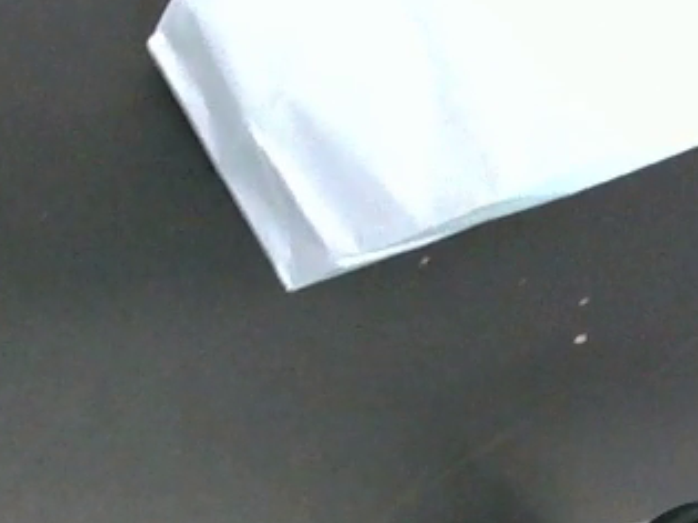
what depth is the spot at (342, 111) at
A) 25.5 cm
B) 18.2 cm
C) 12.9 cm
A) 25.5 cm
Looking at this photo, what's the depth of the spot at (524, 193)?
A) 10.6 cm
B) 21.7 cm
B) 21.7 cm
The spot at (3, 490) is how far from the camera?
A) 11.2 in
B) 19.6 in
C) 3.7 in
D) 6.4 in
A) 11.2 in
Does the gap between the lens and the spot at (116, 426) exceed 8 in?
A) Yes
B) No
A) Yes
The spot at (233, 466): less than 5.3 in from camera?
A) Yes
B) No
B) No
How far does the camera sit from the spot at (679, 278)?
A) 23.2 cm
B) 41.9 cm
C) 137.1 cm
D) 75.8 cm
B) 41.9 cm
